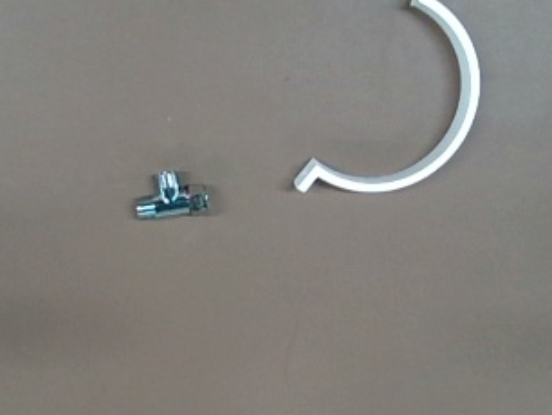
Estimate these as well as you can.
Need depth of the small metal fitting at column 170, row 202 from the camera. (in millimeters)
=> 563 millimeters, roughly.
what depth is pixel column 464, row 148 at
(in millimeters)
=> 593 millimeters.
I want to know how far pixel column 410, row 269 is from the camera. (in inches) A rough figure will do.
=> I'd say 24 inches.
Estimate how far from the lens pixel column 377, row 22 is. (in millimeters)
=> I'd estimate 568 millimeters.
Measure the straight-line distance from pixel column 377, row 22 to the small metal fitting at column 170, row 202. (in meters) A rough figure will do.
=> Straight line: 0.22 meters.
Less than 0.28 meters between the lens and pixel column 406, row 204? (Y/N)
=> N
